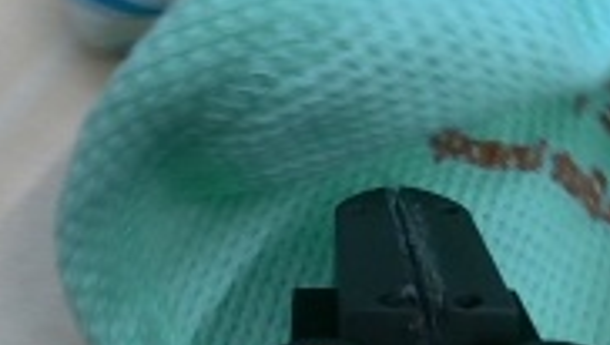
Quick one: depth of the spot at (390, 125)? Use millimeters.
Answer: 87 mm or so.
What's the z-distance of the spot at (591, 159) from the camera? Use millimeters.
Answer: Maybe 105 mm.
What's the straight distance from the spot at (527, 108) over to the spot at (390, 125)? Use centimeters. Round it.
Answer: Estimated: 3 cm.
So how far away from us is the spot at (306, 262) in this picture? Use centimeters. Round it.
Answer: Around 10 cm.
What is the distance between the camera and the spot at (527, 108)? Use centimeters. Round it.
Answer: Depth: 10 cm.
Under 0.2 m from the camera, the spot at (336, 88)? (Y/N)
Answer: Y
